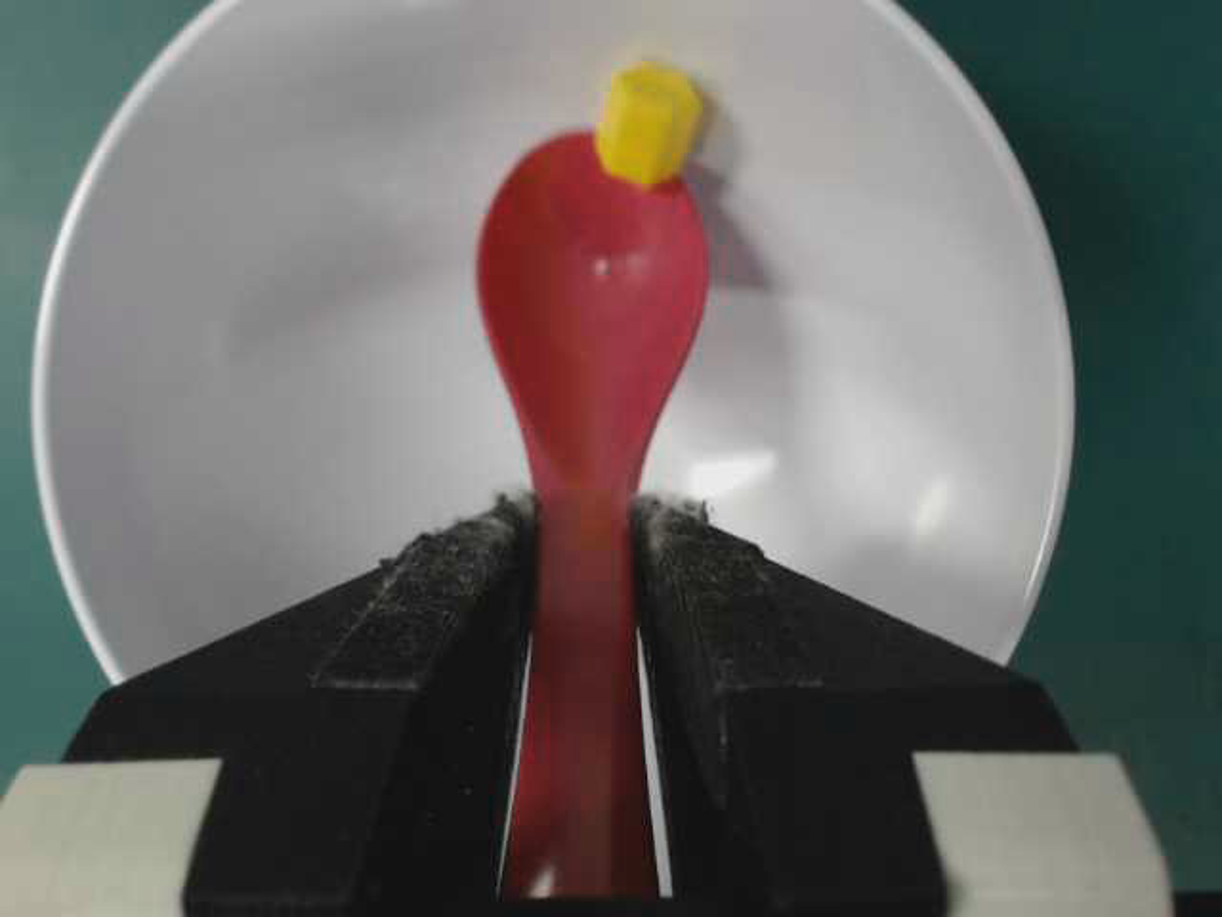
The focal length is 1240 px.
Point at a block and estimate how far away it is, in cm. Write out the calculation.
Location: (650, 125)
Opposite edges: (634, 181), (667, 66)
Span in the image = √((667 - 634)² + (181 - 66)²) = 120 px
Physical span ≈ 2.0 cm
Depth = focal length · physical span / span in the image = 1240 · 2.0 / 120 = 20.7 cm
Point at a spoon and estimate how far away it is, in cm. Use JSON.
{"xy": [594, 325], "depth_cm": 18.0}
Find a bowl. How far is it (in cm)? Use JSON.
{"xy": [289, 383], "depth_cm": 22.5}
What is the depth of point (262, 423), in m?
0.222
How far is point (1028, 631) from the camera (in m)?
0.242
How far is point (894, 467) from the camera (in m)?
0.210
